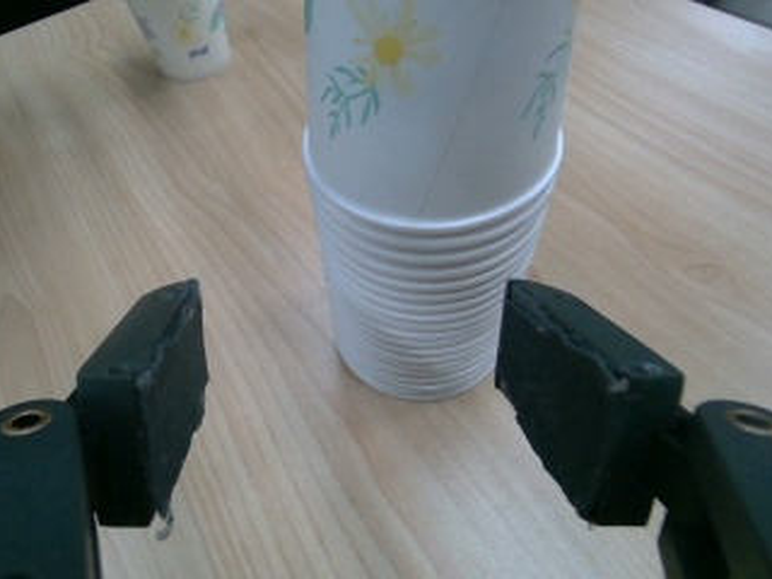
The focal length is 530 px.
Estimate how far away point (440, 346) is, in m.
0.179
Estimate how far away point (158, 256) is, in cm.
27.9
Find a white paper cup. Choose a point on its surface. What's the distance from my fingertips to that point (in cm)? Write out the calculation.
Where the fingertips would meet: at (351, 319), depth ≈ 11.2 cm
White paper cup: at (182, 25), depth ≈ 34.5 cm
Forward = object depth - fingertip depth = 34.5 - 11.2 = 23.3 cm
Right of the fingertips ≈ -9.3 cm
Down from the fingertips ≈ -18.1 cm
Total distance = √(forward² + right² + down²) = √(23.3² + (-9.3)² + (-18.1)²) = 30.9 cm
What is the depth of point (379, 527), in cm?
18.5
